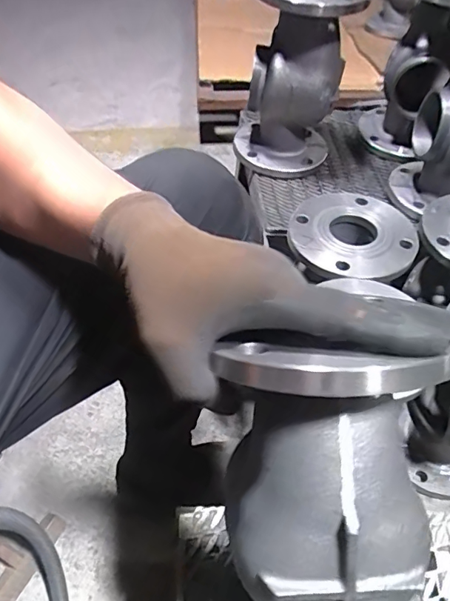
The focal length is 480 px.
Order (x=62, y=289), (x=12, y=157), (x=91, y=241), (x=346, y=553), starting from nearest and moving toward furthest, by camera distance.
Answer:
1. (x=346, y=553)
2. (x=91, y=241)
3. (x=12, y=157)
4. (x=62, y=289)

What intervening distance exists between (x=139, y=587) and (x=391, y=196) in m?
0.730

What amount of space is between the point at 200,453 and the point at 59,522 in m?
0.227

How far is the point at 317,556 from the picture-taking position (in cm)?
27.8

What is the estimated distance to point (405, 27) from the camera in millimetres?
1415

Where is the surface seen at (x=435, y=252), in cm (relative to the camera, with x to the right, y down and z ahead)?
(29.4, -6.6, 69.2)

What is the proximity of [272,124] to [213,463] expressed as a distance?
1.974 ft

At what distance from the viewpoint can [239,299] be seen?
258 mm

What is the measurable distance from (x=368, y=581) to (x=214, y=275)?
201mm

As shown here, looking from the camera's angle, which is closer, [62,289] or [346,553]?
[346,553]

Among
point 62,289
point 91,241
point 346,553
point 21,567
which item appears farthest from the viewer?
point 21,567

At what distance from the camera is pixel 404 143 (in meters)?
0.936

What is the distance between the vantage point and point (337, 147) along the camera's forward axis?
37.82 inches

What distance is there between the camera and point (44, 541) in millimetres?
574

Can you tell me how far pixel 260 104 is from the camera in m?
0.865

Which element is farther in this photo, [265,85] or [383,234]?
[265,85]

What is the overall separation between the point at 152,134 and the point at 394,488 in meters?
1.201

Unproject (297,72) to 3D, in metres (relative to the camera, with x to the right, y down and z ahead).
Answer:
(0.113, -0.359, 0.788)

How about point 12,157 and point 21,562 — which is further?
point 21,562

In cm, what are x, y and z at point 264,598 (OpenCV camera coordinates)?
(2.5, 18.5, 28.8)

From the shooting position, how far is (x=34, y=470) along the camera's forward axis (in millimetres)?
723

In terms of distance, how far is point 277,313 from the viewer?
0.257 metres

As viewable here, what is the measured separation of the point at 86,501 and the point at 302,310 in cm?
58.4
